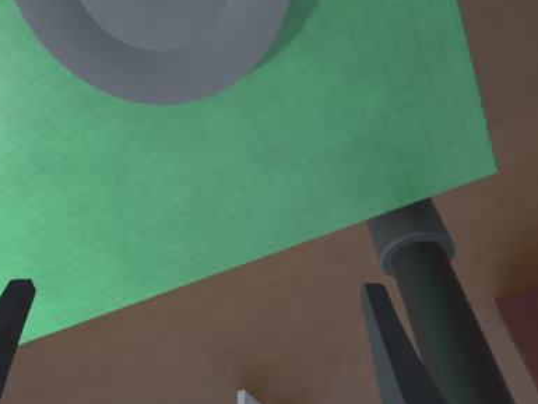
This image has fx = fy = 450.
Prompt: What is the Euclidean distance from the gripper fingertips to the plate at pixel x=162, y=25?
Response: It measures 0.324 meters.

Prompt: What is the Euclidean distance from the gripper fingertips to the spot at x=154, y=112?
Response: It measures 0.353 meters.

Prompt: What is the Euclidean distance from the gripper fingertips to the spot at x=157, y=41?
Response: It measures 0.327 meters.

